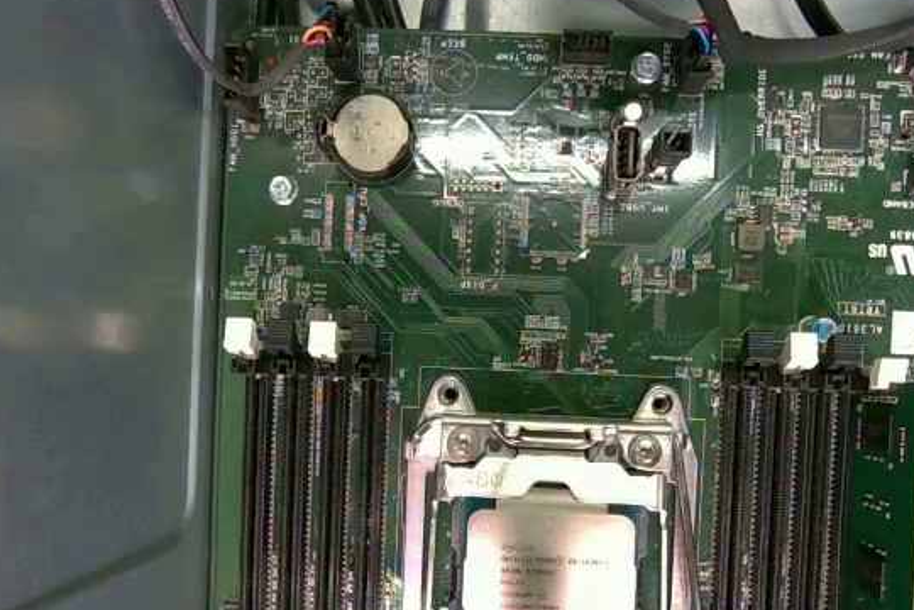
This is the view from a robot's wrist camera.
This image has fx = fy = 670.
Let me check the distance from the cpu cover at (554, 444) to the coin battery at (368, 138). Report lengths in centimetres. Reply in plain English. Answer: Going straight from the cpu cover at (554, 444) to the coin battery at (368, 138) covers 9.2 centimetres.
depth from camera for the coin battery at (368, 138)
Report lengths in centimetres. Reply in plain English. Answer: The coin battery at (368, 138) appears at a camera distance of 17.1 centimetres.
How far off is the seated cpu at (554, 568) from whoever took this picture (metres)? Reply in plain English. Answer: Along the camera's viewing axis, the seated cpu at (554, 568) is 0.169 metres out.
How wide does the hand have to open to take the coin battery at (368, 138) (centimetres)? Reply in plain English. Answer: The width across the coin battery at (368, 138) works out to 2.1 centimetres.
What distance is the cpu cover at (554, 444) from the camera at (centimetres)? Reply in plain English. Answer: The distance from the camera to the cpu cover at (554, 444) is 17.2 centimetres.
